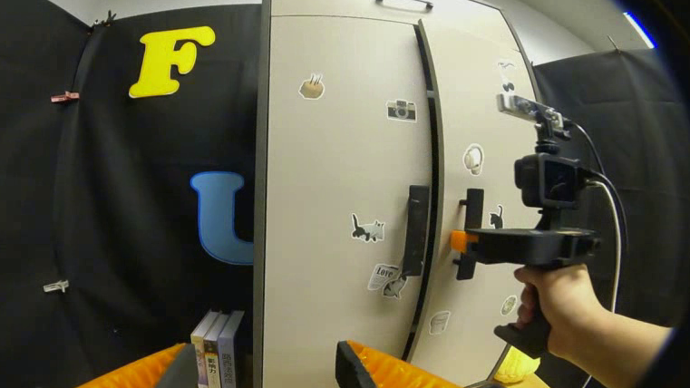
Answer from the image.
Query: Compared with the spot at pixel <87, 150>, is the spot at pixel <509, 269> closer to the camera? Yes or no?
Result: yes
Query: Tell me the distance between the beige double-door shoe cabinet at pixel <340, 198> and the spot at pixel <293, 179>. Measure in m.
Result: approximately 0.078m
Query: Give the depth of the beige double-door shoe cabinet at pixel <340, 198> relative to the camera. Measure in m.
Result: approximately 0.433m
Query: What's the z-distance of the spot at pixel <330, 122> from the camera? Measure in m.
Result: approximately 0.429m
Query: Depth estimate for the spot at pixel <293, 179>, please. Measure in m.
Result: approximately 0.422m
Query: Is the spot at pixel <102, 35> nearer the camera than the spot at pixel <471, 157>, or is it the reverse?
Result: the spot at pixel <471, 157>
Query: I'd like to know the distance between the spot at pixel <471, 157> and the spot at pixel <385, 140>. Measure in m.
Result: approximately 0.158m
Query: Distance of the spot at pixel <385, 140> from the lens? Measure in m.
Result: approximately 0.441m
